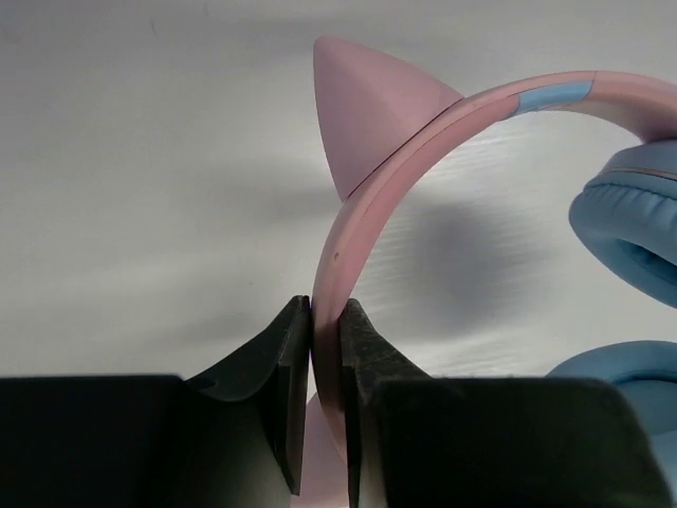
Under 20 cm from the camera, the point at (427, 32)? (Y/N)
N.
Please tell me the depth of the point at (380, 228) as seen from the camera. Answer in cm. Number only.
12.7
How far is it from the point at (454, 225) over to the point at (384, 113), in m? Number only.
0.152
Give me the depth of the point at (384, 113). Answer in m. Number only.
0.127
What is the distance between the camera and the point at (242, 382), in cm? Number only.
7.5
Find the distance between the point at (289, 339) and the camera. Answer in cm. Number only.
10.2
